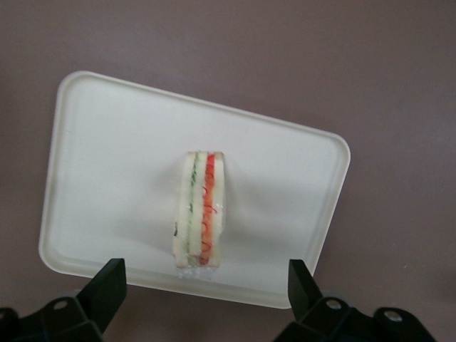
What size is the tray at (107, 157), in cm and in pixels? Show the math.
Actual span ~ 38.9 cm
Opposite edges: (48, 165), (325, 235)
Span in the image = sqrt((325 - 48)**2 + (235 - 165)**2) = 286 px
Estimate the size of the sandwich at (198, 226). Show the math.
Actual span ~ 13.9 cm
Opposite edges: (194, 267), (206, 152)
Span in the image = sqrt((206 - 194)**2 + (267 - 152)**2) = 116 px
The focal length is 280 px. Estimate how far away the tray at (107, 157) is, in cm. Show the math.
Distance = focal length * actual span / span in the image = 280 * 38.9 / 286 = 38.1 cm
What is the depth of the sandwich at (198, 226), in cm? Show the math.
Distance = focal length * actual span / span in the image = 280 * 13.9 / 116 = 33.6 cm
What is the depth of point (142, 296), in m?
0.40
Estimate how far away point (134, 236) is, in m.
0.38
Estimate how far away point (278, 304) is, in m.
0.42
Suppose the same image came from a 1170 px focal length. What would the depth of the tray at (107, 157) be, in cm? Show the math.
Distance = focal length * actual span / span in the image = 1170 * 38.9 / 286 = 159.1 cm
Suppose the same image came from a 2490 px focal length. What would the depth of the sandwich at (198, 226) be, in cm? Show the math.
Distance = focal length * actual span / span in the image = 2490 * 13.9 / 116 = 298.4 cm
